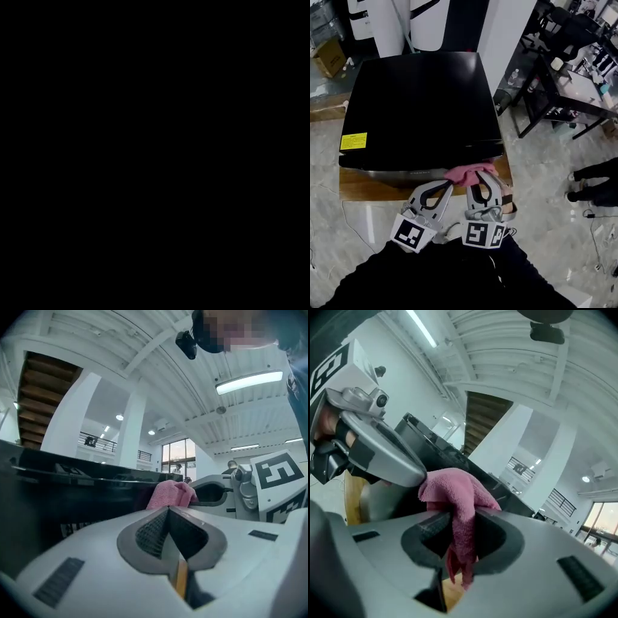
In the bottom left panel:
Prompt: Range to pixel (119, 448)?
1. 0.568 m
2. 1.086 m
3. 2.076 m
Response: 2.

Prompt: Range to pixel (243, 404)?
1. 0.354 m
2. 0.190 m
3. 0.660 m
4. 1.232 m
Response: 4.

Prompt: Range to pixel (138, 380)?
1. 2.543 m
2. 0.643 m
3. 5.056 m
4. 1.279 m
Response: 4.

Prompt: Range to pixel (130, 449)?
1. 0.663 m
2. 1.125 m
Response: 2.

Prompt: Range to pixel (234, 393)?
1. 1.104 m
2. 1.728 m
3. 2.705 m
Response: 1.

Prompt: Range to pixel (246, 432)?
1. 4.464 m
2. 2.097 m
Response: 2.

